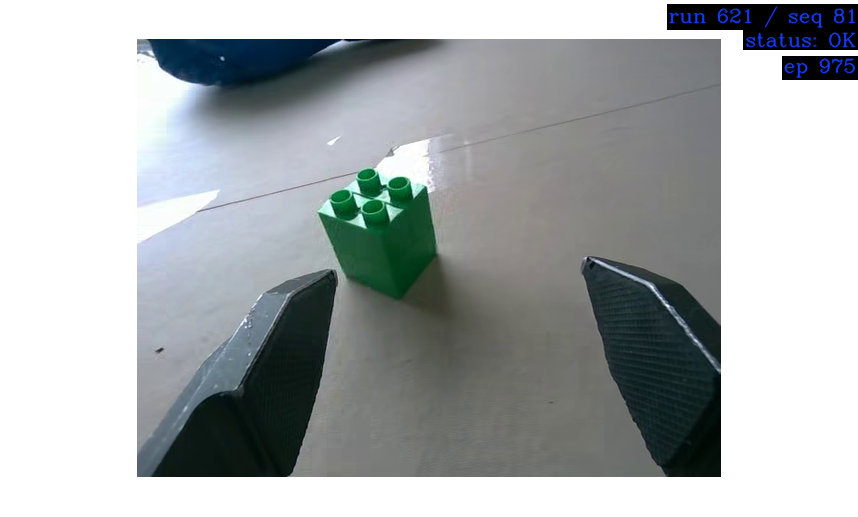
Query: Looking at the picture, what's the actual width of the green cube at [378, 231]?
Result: Approximately 2.2 inches.
